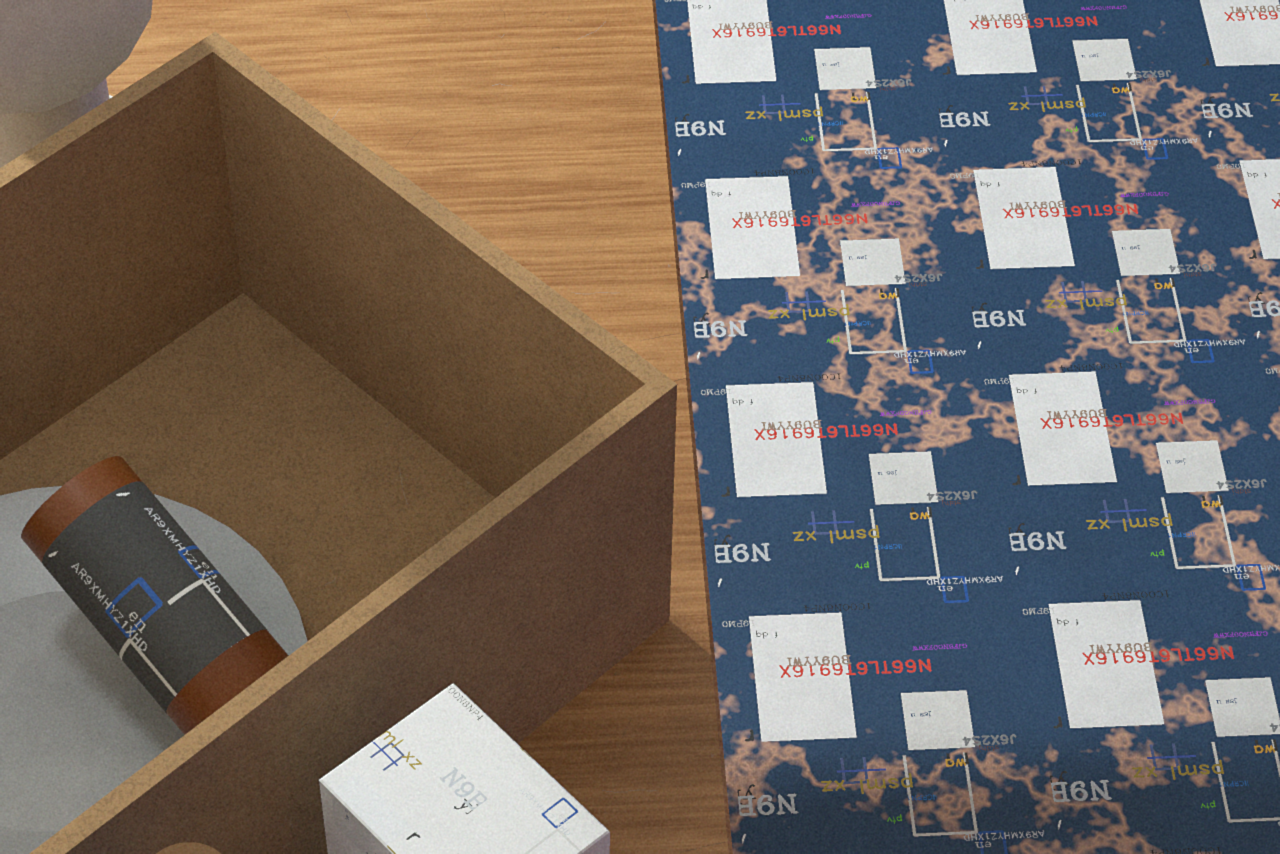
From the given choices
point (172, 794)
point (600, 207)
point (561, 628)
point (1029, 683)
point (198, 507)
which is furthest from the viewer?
point (1029, 683)

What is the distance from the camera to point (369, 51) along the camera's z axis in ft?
5.65

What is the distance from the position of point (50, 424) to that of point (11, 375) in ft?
0.17

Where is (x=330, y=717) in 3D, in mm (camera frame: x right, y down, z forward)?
(-125, 118, 1298)

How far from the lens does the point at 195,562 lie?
1.39m

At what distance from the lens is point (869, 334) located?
2457 mm

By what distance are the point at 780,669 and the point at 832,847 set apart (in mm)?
149

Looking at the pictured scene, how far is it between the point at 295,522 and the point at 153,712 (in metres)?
0.12

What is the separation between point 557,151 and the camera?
5.502 feet

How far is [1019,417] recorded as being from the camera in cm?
240.6

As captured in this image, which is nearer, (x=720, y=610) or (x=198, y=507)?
(x=198, y=507)

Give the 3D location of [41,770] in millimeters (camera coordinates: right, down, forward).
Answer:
(-265, 152, 1422)

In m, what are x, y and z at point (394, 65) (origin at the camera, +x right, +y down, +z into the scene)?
(-0.131, -0.193, 1.716)

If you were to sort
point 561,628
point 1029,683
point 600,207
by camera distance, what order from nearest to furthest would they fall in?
point 561,628 < point 600,207 < point 1029,683

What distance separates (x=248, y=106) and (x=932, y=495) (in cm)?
98.0

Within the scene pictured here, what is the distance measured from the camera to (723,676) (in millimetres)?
2253

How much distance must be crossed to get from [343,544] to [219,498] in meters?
0.07

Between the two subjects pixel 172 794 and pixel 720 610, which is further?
pixel 720 610

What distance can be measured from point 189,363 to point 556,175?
222 millimetres

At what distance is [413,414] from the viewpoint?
154.1 centimetres

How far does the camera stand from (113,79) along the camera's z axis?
1.71 m

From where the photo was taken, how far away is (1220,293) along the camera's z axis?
2488 mm

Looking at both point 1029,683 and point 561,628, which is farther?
point 1029,683
